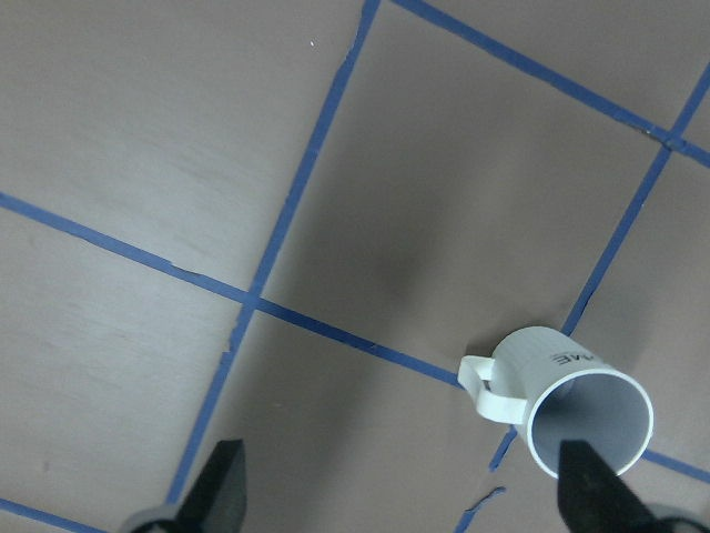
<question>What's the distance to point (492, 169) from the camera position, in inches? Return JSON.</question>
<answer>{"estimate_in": 16.0}</answer>
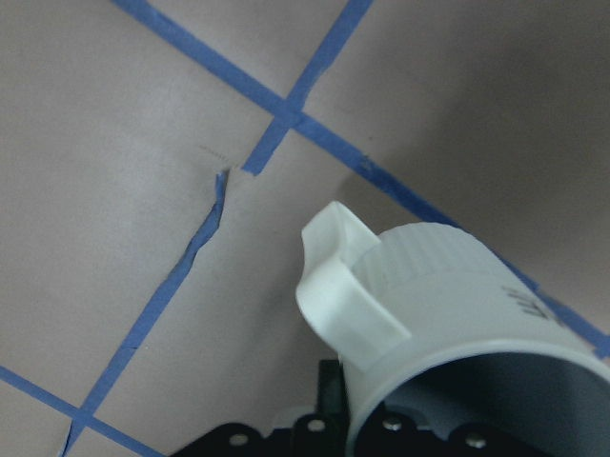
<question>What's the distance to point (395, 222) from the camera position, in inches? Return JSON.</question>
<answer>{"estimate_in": 9.6}</answer>
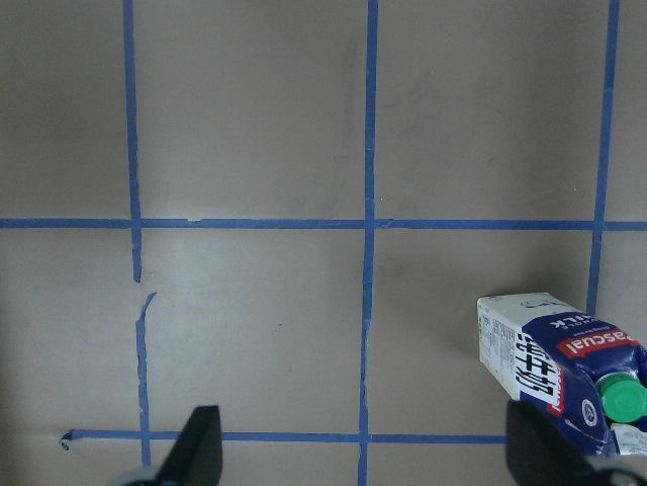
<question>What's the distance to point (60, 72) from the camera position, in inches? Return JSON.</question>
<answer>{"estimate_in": 18.4}</answer>
